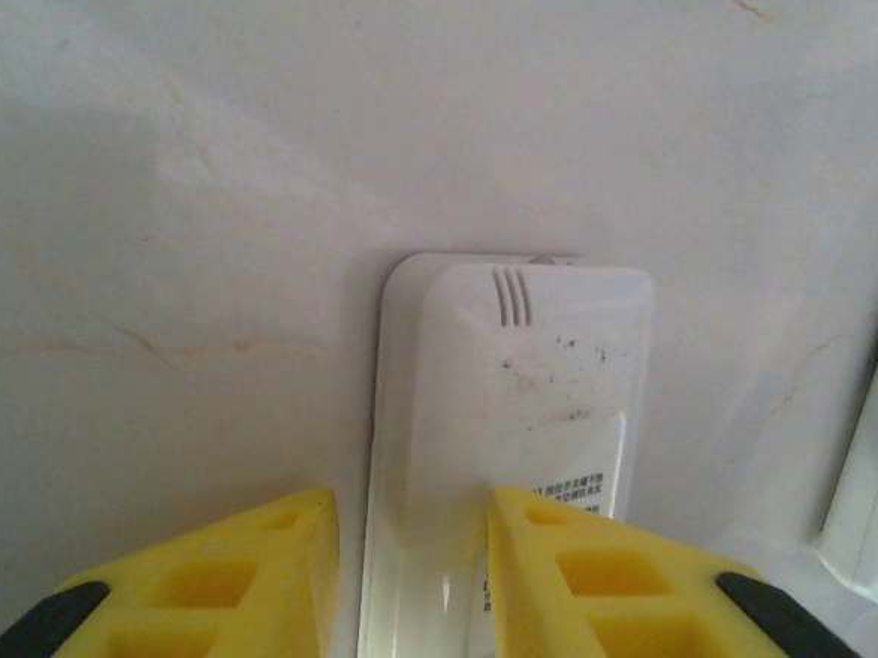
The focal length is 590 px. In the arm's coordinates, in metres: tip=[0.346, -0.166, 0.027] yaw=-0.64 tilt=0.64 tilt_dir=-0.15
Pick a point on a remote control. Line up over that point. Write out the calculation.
Remote control: pixel (519, 374)
Where the gripper would land: (410, 517)
Error right in the image ≈ 0.017 m
Error up in the image ≈ 0.022 m
Image right, in the arm's axes = (cos(yaw), sin(yaw)) = (cos(-0.64), sin(-0.64)) = (0.802, -0.597)
Image up, in the arm's axes = (-sin(yaw), cos(yaw)) = (0.597, 0.802)
Move = error right × image right + error up × image up = 0.017 × (0.802, -0.597) + 0.022 × (0.597, 0.802) = (0.027, 0.007) m
New position = tip + move = (0.346, -0.166) + (0.027, 0.007) = (0.373, -0.159) m
Length of the move = √(0.027² + 0.007²) = 0.028 m
Already lined up (within 0.02 m)? 0.028 ≥ 0.02, so no
